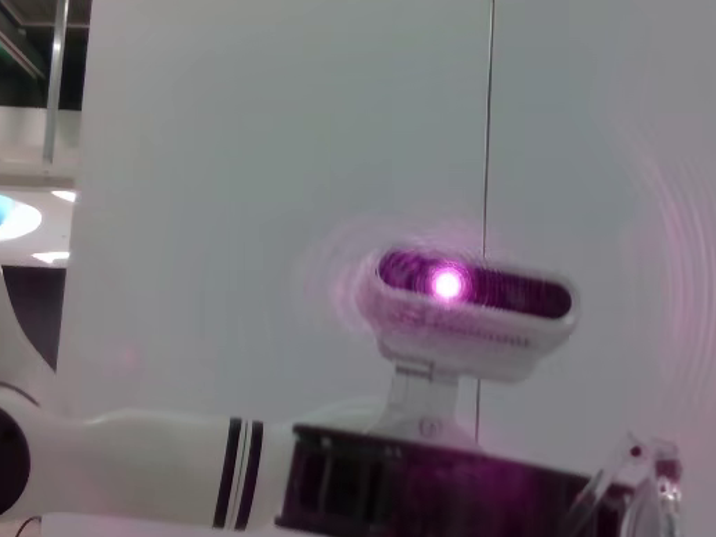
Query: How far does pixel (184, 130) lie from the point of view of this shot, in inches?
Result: Roughly 29.5 in from the viewpoint.
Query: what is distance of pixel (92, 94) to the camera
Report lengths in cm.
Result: Around 76.1 cm.
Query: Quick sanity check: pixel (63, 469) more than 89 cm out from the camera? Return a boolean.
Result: false
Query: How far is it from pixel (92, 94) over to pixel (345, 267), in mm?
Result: About 275 mm, straight-line.
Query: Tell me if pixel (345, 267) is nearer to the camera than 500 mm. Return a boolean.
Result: false
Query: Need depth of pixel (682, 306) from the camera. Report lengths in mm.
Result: That's 692 mm.
